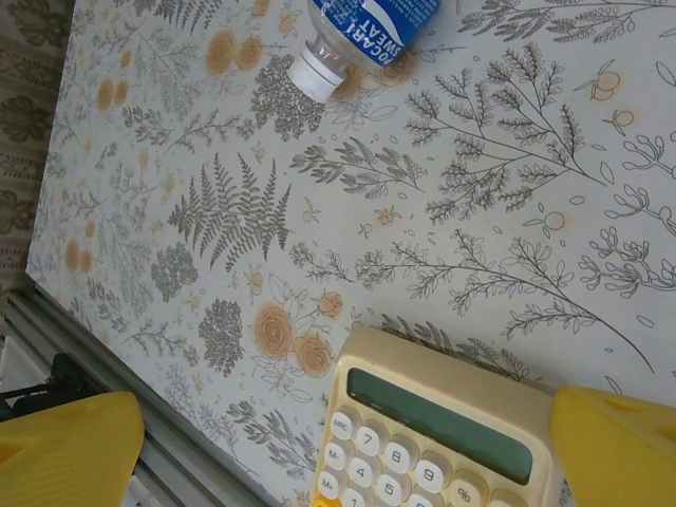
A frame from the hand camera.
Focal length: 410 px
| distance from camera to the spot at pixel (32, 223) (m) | 0.643 |
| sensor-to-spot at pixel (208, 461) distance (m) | 0.344 |
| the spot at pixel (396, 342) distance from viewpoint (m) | 0.230 |
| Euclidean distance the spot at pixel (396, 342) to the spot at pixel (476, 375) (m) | 0.046 |
